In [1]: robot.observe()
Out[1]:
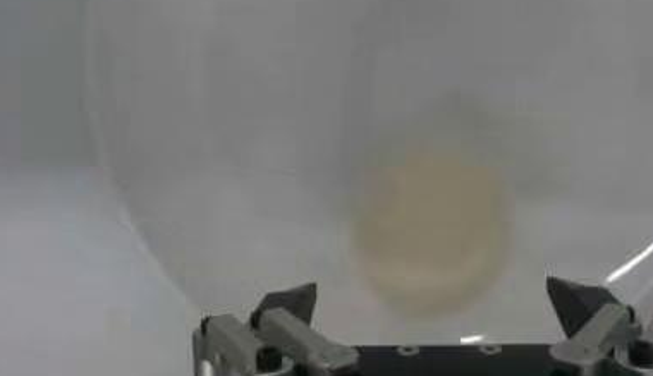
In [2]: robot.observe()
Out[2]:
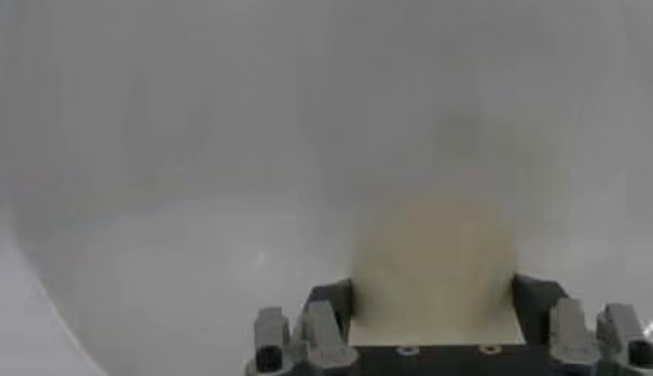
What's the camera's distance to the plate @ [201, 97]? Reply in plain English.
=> The camera is separated from the plate @ [201, 97] by 0.236 m.
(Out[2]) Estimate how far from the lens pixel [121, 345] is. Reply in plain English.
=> The estimated depth of pixel [121, 345] from the camera is 0.247 m.
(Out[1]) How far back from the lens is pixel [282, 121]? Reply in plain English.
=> In camera coordinates, pixel [282, 121] has a depth of 0.275 m.
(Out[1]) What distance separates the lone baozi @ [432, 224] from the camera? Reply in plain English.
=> The depth of the lone baozi @ [432, 224] is 0.287 m.
